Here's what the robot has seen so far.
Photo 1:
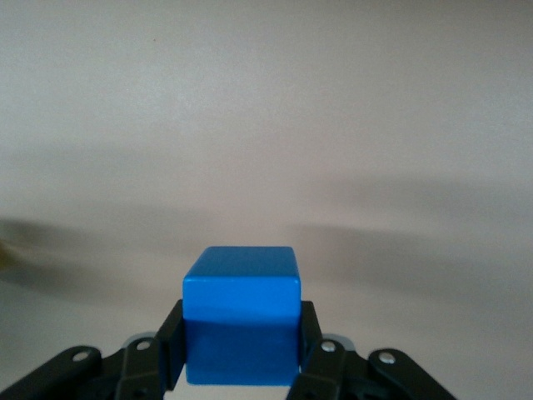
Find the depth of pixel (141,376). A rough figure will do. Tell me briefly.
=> It's roughly 9 cm from the lens.
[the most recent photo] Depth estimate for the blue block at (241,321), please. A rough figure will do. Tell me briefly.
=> Its depth is about 13 cm.
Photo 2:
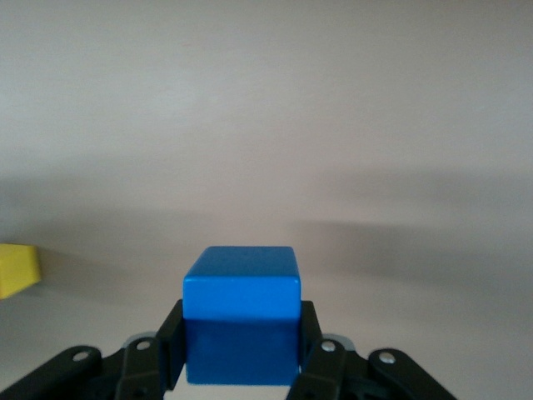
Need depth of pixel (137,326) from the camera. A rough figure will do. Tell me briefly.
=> Somewhere near 40 cm.
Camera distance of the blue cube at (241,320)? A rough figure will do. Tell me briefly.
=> It's roughly 13 cm from the lens.
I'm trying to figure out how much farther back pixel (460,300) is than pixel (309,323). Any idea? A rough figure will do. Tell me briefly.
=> It's 20 cm farther away.
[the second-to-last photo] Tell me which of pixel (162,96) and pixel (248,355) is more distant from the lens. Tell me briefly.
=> pixel (162,96)
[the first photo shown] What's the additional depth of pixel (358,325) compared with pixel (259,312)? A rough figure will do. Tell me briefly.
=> About 21 cm further away.
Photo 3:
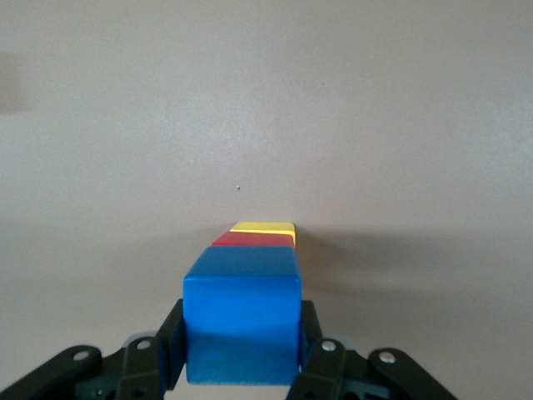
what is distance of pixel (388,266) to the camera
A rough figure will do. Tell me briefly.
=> 28 cm from the camera.
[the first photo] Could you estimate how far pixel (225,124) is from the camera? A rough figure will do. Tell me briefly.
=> The depth is 32 cm.
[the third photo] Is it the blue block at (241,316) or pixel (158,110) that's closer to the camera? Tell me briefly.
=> The blue block at (241,316), by the look of it.
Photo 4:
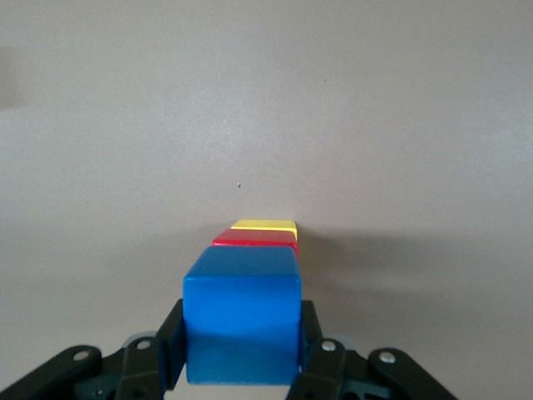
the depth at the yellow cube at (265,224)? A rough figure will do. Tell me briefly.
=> 26 cm from the camera.
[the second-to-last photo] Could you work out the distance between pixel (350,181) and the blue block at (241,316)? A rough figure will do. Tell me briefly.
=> ~18 cm
